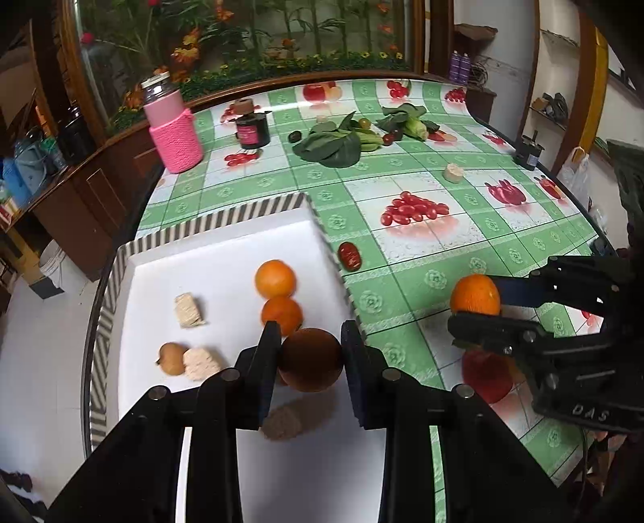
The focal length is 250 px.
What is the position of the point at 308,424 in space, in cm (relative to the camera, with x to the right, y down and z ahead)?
(-0.1, 11.0, 14.4)

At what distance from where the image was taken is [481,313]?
109mm

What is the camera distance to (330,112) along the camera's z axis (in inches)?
18.89

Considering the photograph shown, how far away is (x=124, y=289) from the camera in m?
0.216

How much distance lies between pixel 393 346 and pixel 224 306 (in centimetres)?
14.6

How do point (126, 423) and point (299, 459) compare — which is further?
point (299, 459)

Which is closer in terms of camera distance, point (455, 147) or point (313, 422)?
point (313, 422)

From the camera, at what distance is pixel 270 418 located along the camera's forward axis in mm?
133

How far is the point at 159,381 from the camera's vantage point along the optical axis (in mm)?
164

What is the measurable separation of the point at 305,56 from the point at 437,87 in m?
0.828

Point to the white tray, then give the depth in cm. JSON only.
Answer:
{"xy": [226, 250], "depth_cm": 25.0}

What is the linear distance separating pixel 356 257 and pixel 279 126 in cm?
38.8

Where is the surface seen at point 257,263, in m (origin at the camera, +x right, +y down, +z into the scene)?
(-0.050, 0.000, 0.235)

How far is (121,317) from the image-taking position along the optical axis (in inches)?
7.76

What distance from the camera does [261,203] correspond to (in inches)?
9.37

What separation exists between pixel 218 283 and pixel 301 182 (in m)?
0.175

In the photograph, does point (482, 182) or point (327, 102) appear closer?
point (482, 182)

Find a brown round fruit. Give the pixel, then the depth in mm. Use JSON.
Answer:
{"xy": [311, 359], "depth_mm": 99}

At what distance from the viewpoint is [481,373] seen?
0.490 feet
